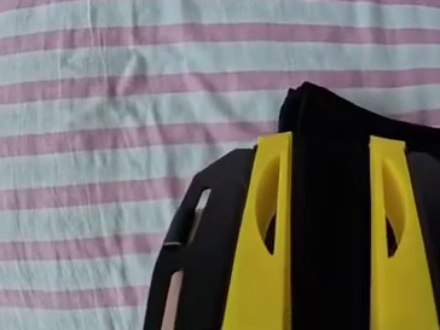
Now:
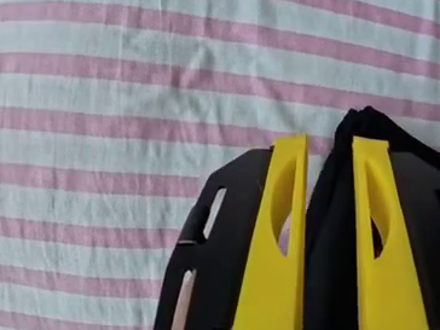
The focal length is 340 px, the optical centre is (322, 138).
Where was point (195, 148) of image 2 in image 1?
[138, 151]
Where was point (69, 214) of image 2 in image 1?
[33, 231]
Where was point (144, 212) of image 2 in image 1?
[98, 220]
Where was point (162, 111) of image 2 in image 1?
[103, 121]
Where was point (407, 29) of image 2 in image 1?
[342, 0]
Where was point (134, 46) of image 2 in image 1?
[71, 65]
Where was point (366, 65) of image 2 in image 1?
[302, 42]
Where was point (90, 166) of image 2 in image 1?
[44, 183]
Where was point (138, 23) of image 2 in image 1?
[72, 43]
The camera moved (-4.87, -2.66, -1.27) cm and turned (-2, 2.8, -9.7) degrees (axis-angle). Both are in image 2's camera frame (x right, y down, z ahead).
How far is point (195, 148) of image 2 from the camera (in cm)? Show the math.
In image 1: (138, 151)
Lens distortion: too large to triangulate
Estimated depth ≈ 21.5 cm
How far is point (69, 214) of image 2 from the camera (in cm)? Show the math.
In image 1: (33, 231)
Lens distortion: too large to triangulate
Estimated depth ≈ 18.2 cm
